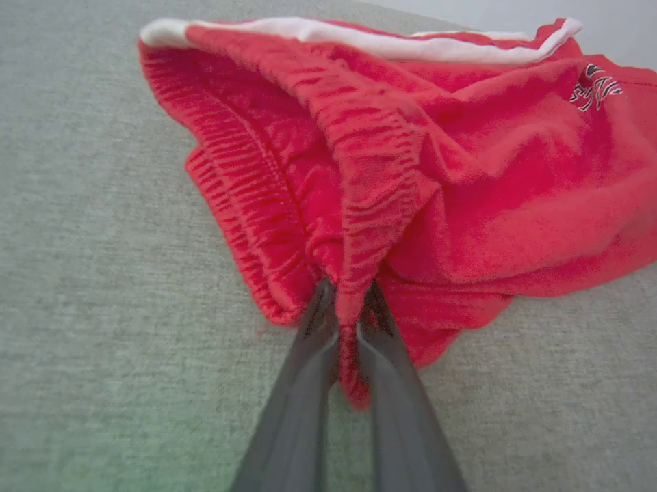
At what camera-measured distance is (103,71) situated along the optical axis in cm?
14.8

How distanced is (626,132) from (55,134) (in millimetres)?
235

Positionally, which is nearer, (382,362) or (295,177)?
(382,362)

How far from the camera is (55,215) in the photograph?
0.108 m

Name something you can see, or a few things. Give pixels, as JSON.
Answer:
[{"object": "waistband", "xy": [363, 157]}]

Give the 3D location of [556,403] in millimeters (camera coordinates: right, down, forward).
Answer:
(69, 48, 98)

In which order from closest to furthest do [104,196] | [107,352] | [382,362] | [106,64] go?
1. [382,362]
2. [107,352]
3. [104,196]
4. [106,64]

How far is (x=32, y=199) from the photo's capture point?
0.110 m

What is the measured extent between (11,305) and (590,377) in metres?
0.170

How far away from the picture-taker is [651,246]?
0.129m

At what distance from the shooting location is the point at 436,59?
0.149 meters

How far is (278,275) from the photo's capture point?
9.8 cm

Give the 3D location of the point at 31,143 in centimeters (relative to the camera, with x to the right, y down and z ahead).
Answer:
(-10.2, -3.5, 12.2)

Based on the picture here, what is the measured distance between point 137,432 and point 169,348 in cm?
2.0

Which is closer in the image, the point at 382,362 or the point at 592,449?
the point at 382,362

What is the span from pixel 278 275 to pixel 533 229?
0.278 feet

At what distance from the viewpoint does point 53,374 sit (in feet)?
0.285

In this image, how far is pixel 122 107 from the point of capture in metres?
0.136
